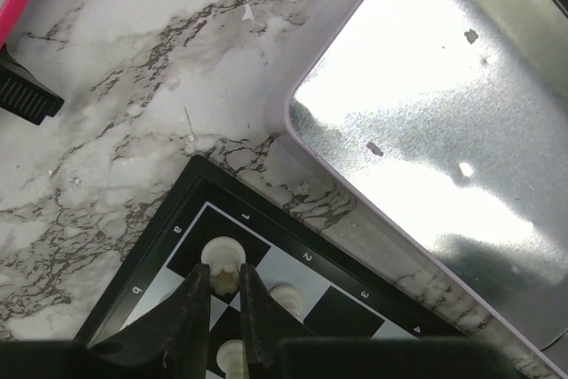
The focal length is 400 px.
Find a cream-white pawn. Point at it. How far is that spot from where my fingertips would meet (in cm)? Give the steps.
Where the fingertips would meet: at (225, 272), depth ≈ 14.9 cm
Cream-white pawn: at (223, 254), depth ≈ 16.0 cm
Ahead = object depth - fingertip depth = 16.0 - 14.9 = 1.1 cm
Right of the fingertips ≈ -0.1 cm
Down from the fingertips ≈ -0.6 cm
Total distance = sqrt(ahead^2 + right^2 + down^2) = sqrt(1.1^2 + (-0.1)^2 + (-0.6)^2) = 1.3 cm
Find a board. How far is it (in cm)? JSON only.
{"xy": [354, 306], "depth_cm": 17.3}
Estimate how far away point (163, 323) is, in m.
0.09
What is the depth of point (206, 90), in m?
0.16
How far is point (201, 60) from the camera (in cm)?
16.0
